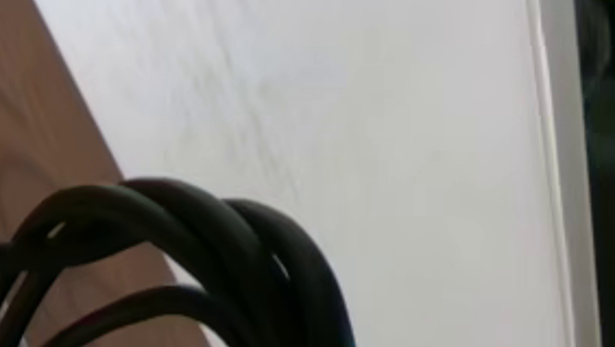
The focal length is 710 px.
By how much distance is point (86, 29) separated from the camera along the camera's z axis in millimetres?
537

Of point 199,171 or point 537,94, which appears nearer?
point 537,94

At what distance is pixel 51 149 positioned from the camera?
1.775ft

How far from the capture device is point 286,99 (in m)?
0.53

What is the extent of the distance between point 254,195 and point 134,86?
0.435ft

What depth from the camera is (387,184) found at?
0.55 m

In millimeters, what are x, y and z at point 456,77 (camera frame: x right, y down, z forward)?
(101, -65, 480)

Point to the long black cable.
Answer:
(155, 232)

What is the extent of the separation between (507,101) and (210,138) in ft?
0.77

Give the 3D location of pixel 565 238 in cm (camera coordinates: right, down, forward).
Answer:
(20.0, 5.1, 54.8)

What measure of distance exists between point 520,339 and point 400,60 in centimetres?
28.9

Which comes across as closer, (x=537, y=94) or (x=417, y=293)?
(x=537, y=94)

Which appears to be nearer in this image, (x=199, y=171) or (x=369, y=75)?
(x=369, y=75)

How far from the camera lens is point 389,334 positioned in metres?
0.66

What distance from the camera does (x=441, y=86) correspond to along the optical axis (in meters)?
0.49

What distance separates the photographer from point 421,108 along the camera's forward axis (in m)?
0.50

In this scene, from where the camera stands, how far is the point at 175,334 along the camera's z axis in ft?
2.25

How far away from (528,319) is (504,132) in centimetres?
19.5
